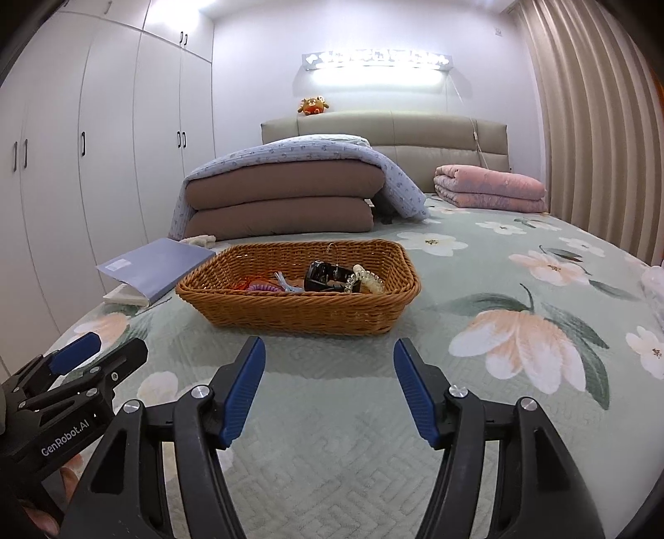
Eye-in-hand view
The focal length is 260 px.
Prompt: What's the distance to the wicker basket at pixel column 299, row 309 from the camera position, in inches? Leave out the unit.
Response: 10.0

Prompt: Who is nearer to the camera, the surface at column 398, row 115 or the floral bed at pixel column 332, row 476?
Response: floral bed at pixel column 332, row 476

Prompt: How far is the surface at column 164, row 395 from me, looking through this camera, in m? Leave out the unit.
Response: 0.193

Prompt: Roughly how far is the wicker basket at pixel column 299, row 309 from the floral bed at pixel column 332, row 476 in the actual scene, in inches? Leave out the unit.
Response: 6.4

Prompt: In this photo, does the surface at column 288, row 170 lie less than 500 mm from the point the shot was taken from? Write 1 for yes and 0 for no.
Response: 0

